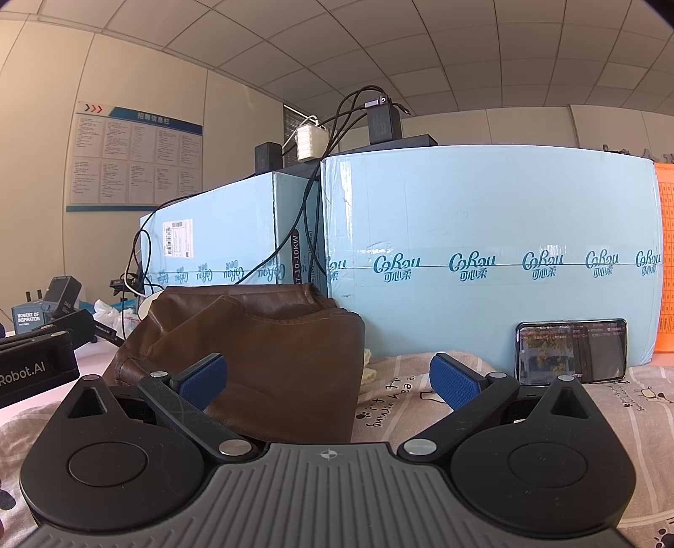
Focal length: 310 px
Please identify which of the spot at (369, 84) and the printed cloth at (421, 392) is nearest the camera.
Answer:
The printed cloth at (421, 392).
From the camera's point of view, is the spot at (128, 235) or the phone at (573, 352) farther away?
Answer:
The spot at (128, 235).
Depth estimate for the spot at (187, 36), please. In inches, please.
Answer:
68.1 in.
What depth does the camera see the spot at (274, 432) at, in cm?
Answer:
20.0 cm.
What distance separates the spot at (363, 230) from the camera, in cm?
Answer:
36.1 cm.
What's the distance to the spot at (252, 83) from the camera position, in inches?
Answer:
106.8 in.
